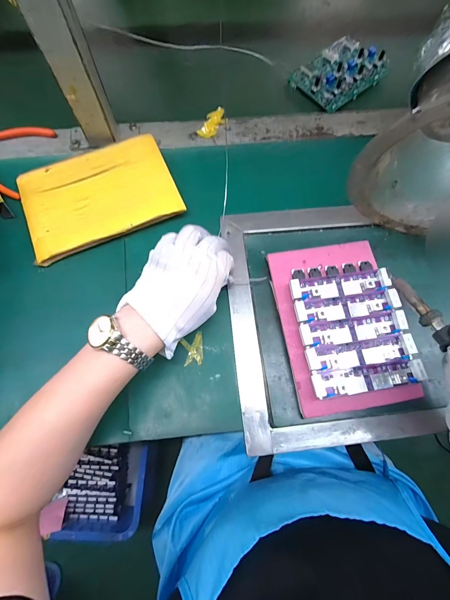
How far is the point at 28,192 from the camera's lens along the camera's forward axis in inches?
15.31

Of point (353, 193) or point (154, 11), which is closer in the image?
point (353, 193)

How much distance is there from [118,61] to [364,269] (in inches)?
22.29

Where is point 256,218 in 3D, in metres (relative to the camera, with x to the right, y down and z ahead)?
(0.043, -0.112, 0.403)

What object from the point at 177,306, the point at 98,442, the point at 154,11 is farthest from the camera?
the point at 154,11

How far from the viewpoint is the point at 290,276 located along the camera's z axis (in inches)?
14.46

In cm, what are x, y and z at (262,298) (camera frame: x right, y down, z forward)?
(4.7, -0.2, 37.3)

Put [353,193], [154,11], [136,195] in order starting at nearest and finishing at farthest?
[353,193]
[136,195]
[154,11]

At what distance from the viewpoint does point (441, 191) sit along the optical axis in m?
0.38

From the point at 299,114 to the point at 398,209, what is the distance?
22.1cm

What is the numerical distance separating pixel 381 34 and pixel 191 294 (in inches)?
28.04

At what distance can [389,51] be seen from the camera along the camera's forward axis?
60.1cm

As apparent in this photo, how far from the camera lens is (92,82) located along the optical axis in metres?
0.34

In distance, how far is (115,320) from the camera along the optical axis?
0.26 meters

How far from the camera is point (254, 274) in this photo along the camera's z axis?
38.0cm

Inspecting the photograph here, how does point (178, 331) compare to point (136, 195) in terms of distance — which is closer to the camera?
point (178, 331)

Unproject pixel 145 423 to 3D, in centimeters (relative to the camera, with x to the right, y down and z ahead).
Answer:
(-8.6, 13.3, 31.7)

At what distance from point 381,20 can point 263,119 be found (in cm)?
39.9

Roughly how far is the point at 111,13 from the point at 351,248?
0.61 meters

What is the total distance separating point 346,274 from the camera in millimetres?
366

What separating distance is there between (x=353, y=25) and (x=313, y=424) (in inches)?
30.40

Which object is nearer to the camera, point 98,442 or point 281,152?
point 98,442

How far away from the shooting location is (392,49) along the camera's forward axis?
59.8 centimetres
